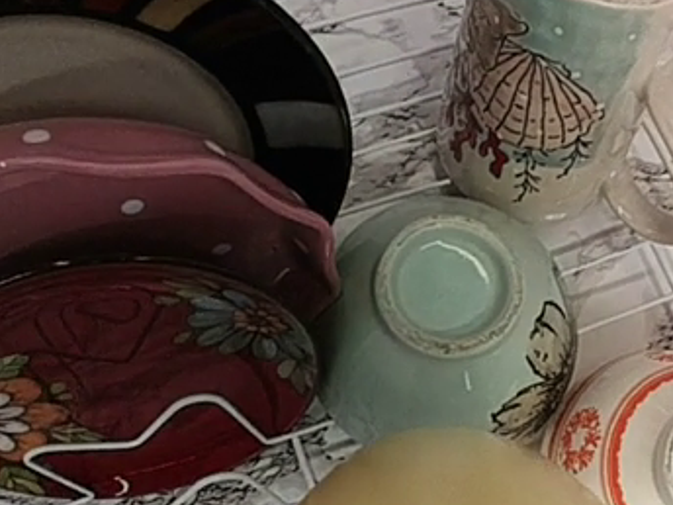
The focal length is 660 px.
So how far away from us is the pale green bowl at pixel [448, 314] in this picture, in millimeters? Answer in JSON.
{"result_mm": 228}
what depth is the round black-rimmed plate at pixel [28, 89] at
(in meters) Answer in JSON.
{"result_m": 0.171}
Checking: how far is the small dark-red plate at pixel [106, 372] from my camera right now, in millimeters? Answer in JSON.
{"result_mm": 221}
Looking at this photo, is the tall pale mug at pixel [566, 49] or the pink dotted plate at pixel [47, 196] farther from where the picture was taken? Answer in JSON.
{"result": "tall pale mug"}
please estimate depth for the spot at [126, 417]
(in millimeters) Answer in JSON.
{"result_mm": 232}
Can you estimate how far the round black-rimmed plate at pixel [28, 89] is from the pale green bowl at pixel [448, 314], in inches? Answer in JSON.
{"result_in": 6.1}
